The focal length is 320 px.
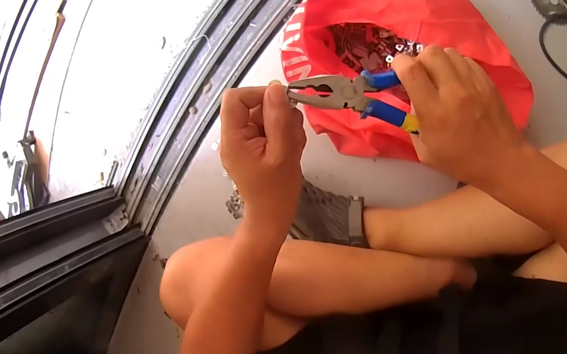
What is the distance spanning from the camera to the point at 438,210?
1.289ft

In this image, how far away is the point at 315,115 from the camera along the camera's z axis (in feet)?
1.604

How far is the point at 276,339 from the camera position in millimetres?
390

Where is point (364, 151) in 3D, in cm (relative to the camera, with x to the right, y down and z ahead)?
(12.8, -4.2, 49.5)

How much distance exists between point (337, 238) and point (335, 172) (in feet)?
0.429

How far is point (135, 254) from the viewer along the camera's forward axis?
0.758 meters

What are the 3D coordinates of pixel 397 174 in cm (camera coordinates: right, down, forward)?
(19.6, -0.6, 53.1)

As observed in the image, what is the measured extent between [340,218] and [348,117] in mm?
151

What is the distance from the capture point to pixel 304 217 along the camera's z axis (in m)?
0.482

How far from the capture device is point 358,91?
26.4 cm

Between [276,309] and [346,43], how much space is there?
435mm

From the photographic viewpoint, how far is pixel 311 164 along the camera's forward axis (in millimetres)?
573

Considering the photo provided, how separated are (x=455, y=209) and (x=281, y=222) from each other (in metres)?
0.241

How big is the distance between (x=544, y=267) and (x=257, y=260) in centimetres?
34.4

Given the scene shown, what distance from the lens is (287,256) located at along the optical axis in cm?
43.8

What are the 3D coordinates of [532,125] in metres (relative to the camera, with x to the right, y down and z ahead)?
(0.410, -0.098, 0.415)

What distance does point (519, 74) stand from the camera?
339mm

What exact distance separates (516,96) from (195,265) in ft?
1.622
